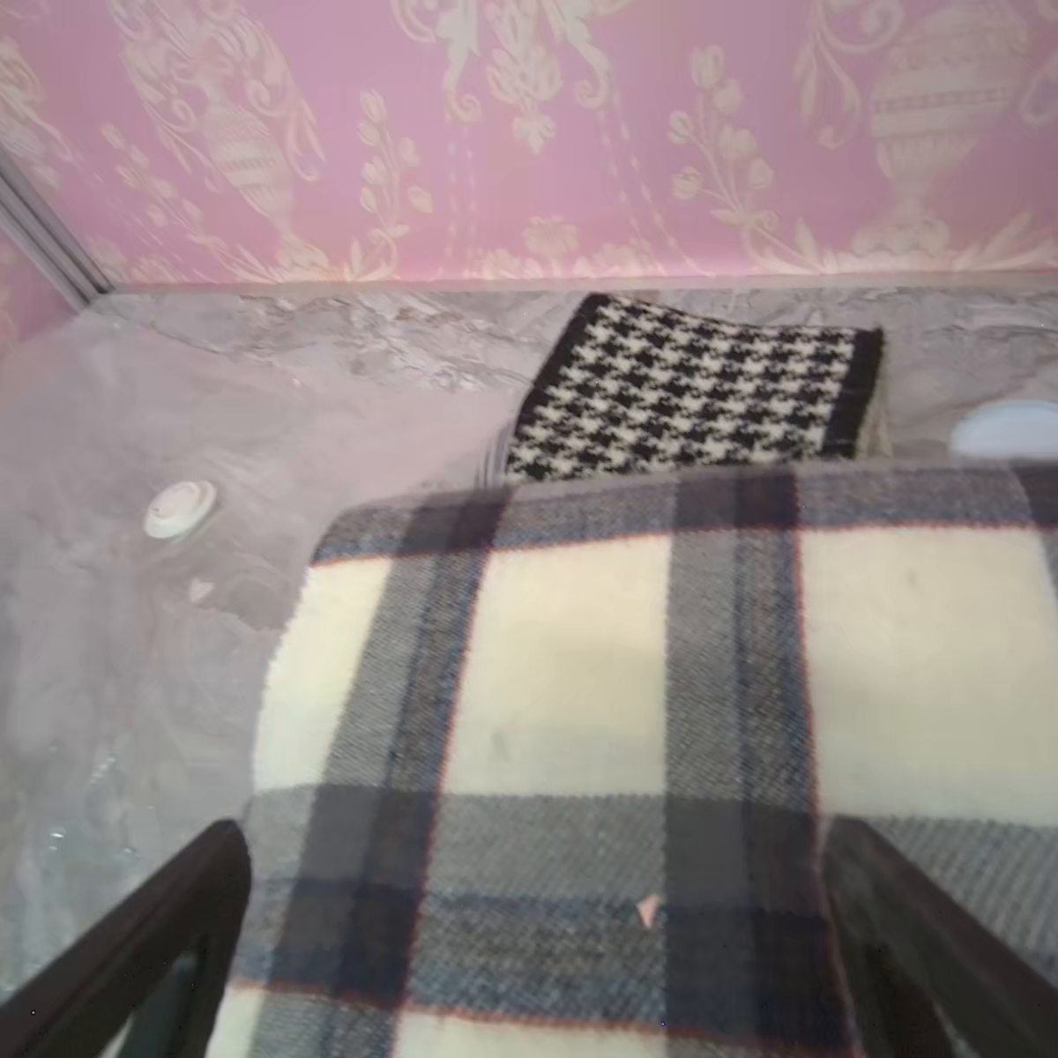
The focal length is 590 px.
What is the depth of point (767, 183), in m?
0.45
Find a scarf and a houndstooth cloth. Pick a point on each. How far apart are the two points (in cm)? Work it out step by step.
Scarf: pixel (737, 697), depth ≈ 19.1 cm
Houndstooth cloth: pixel (690, 393), depth ≈ 38.9 cm
Offset across the image ≈ 13.7 cm
Depth offset = 38.9 − 19.1 = 19.8 cm
Distance = √(offset across the image² + depth offset²) = √(13.7² + 19.8²) = 24.1 cm
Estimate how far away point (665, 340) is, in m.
0.42
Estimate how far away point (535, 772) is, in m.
0.20
